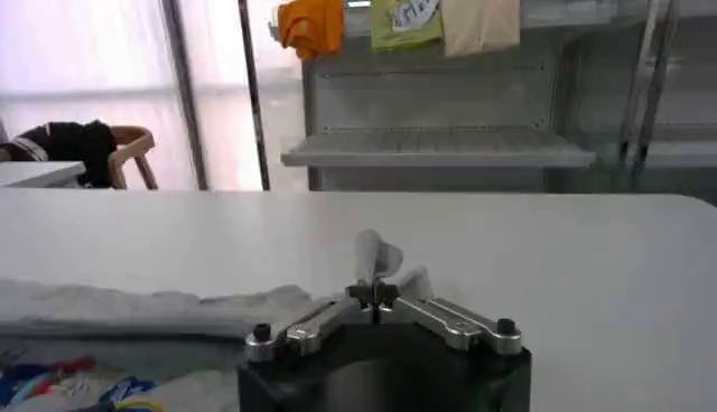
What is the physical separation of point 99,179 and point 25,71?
0.825 m

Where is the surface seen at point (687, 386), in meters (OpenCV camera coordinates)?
(0.193, 0.103, 0.219)

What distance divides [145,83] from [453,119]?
1517 millimetres

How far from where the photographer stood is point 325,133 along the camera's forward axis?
55.02 inches

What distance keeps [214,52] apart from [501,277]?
1.767 metres

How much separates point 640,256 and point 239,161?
1.774 m

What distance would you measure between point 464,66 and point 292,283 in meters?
1.209

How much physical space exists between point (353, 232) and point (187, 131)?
1.702m

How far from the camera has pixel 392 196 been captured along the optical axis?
22.05 inches

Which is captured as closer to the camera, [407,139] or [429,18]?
[429,18]

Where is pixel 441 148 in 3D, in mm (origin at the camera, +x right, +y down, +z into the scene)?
(240, -196, 1126)

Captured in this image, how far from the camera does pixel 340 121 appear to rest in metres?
1.456

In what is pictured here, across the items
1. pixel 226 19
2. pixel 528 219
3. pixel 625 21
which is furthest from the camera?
pixel 226 19

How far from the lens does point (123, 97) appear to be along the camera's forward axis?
6.177ft

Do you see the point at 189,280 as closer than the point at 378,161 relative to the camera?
Yes

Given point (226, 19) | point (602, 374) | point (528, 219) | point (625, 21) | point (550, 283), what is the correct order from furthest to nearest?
1. point (226, 19)
2. point (625, 21)
3. point (528, 219)
4. point (550, 283)
5. point (602, 374)

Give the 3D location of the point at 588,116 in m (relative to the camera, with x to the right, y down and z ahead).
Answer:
(0.672, -0.286, 1.094)

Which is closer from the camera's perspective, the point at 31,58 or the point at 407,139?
the point at 407,139

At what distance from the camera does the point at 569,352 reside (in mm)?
249

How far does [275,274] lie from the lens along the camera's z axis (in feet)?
1.178

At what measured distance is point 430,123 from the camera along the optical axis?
1402 millimetres

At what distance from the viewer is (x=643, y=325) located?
27.0cm

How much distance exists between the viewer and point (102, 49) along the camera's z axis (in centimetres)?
181.0
